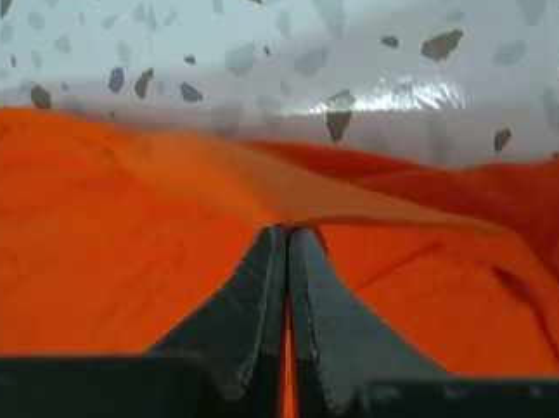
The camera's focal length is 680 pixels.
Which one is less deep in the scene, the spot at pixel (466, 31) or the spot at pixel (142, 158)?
spot at pixel (466, 31)

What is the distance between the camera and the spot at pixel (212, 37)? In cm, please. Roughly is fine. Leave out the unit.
35

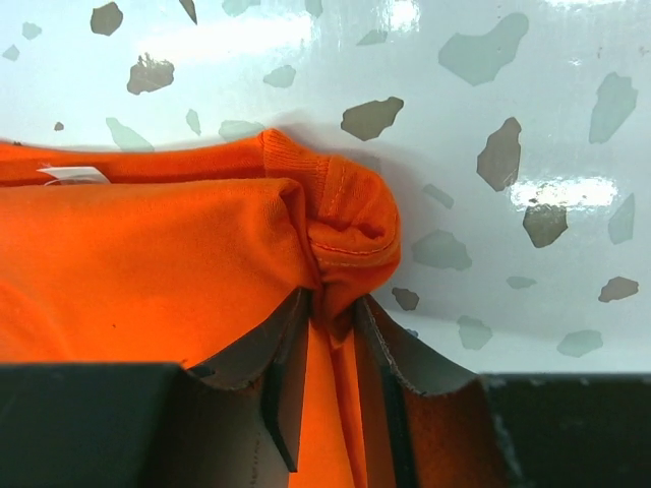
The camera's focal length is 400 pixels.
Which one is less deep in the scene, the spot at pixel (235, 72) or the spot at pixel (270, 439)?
spot at pixel (270, 439)

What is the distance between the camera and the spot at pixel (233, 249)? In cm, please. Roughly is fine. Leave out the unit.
14

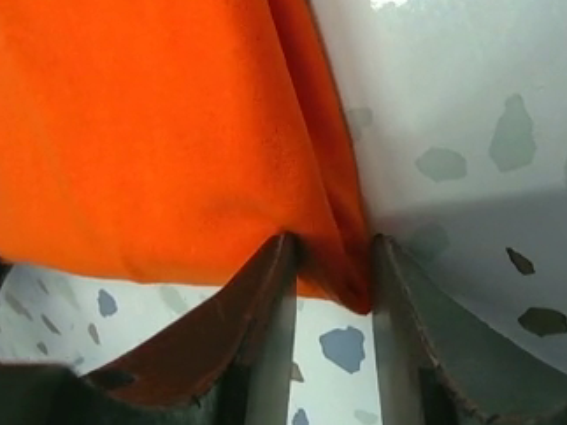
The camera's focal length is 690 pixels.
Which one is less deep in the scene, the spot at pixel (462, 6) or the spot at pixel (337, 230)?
spot at pixel (462, 6)

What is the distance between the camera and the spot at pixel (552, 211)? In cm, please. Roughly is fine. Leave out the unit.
12

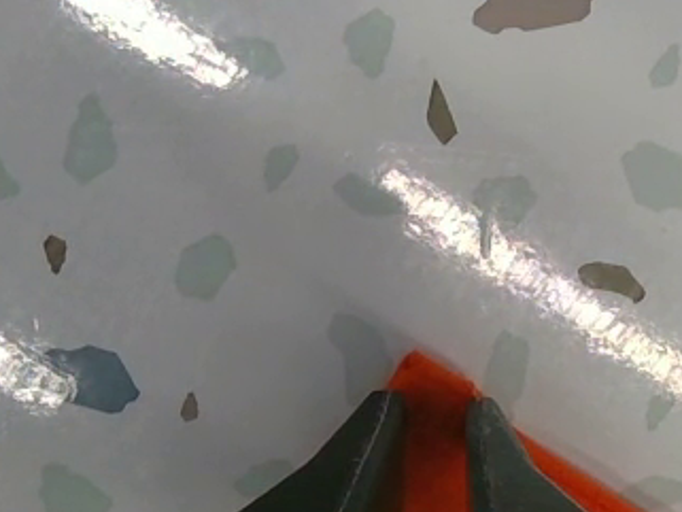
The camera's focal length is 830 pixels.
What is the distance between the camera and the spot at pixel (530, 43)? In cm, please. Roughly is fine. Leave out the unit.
14

